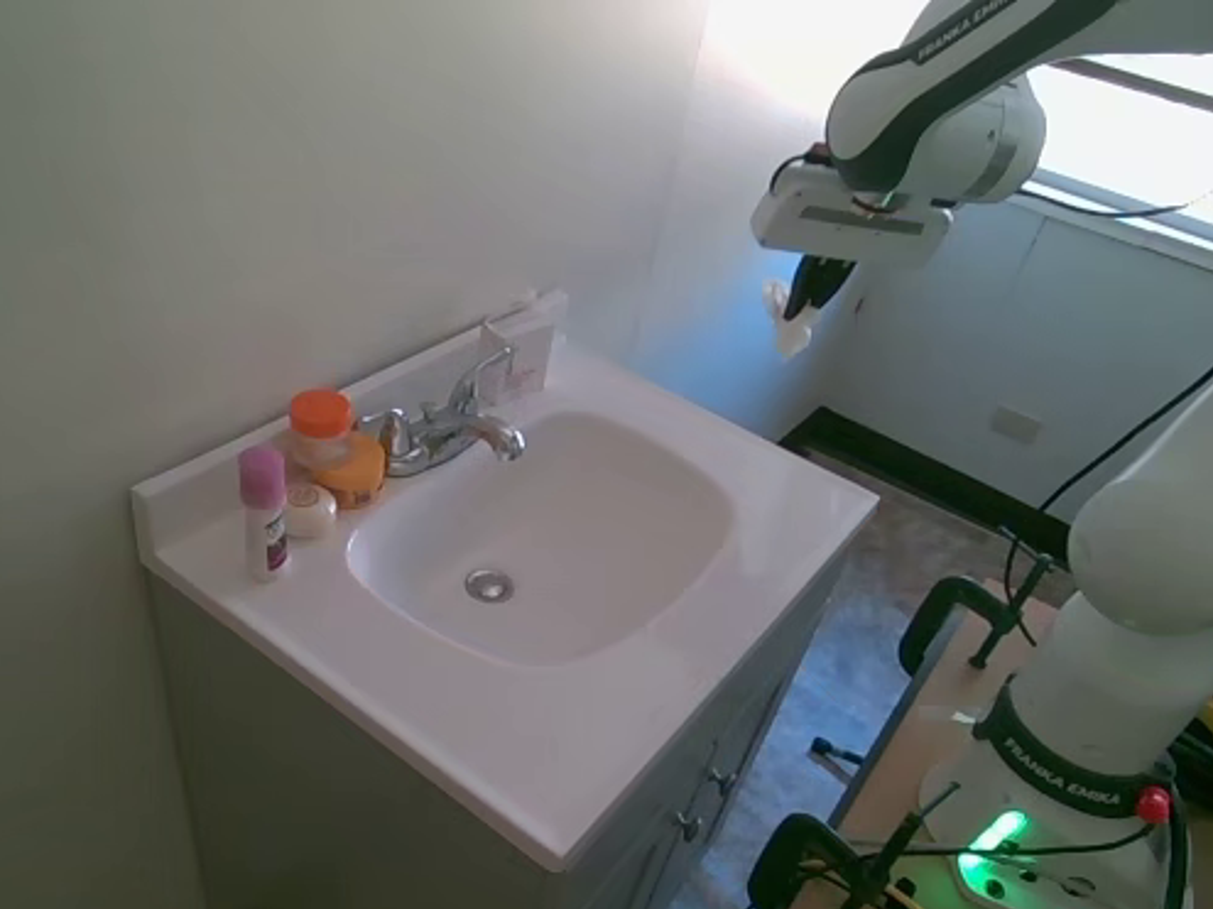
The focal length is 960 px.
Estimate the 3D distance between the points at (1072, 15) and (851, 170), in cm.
19.1
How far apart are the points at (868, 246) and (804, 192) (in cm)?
10.7
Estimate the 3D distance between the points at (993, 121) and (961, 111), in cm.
3.1
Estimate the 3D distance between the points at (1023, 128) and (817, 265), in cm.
25.3
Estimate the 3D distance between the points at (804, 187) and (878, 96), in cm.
17.1
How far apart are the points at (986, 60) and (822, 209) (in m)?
0.279
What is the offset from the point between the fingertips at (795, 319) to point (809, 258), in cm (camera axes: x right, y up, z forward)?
-0.3, 4.7, -6.6
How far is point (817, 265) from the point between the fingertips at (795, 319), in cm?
8.2
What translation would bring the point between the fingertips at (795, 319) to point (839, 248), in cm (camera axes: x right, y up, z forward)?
1.8, 4.6, -9.7
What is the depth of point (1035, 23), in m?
0.639
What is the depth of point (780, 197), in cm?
93.7
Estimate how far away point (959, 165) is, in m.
0.785
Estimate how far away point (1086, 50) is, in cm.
64.4
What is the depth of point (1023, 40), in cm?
64.9
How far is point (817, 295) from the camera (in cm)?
104.6
